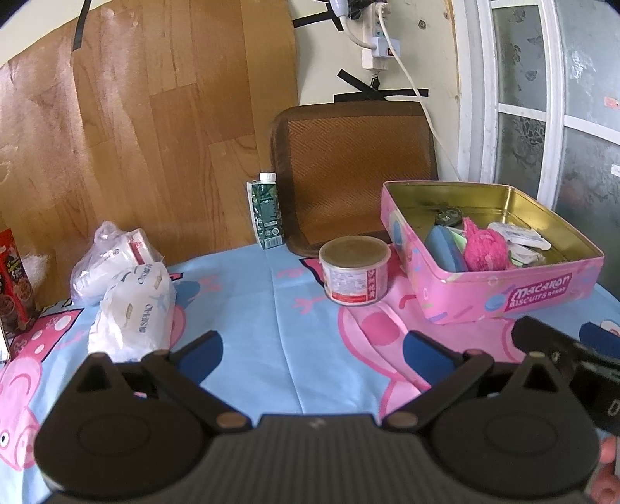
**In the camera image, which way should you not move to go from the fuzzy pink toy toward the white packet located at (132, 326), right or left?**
right

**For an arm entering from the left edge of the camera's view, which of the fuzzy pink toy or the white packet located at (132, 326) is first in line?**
the white packet

